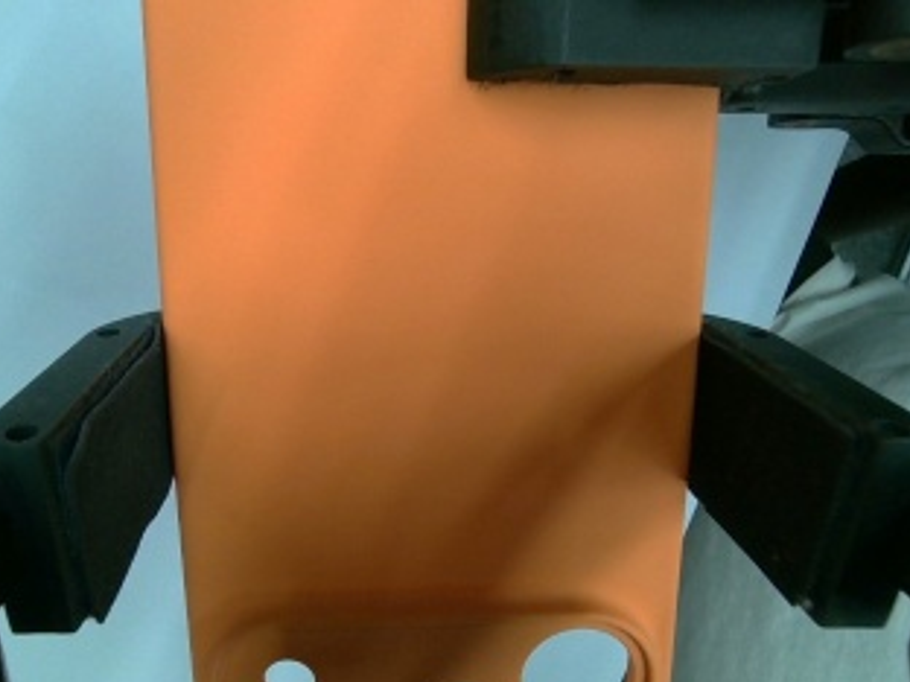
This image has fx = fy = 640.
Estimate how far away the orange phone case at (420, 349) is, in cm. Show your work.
True size ≈ 7.1 cm
Opposite edges: (167, 349), (695, 349)
Size in pixels = 695 - 167 = 528 px
Depth = focal length · true size / size in pixels = 640 · 7.1 / 528 = 8.6 cm
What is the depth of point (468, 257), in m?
0.082
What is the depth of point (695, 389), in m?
0.087
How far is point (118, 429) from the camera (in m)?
0.076
